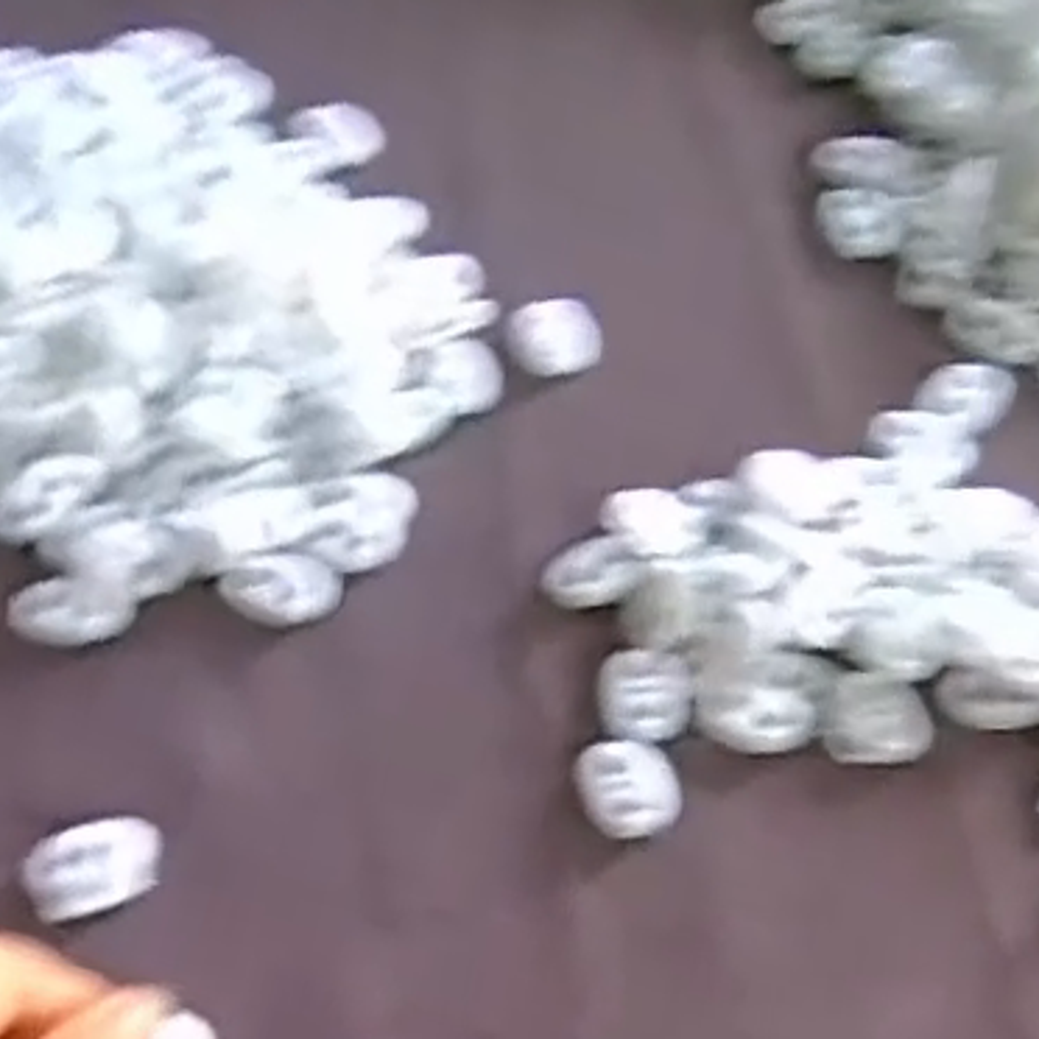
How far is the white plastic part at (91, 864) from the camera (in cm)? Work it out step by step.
Endpoints: (21, 885), (163, 838)
Physical size ≈ 3.2 cm
Size in the image = √((163 - 21)² + (885 - 838)²) = 150 px
Focal length ≈ 1590 px
Depth = focal length · physical size / size in the image = 1590 · 3.2 / 150 = 33.9 cm
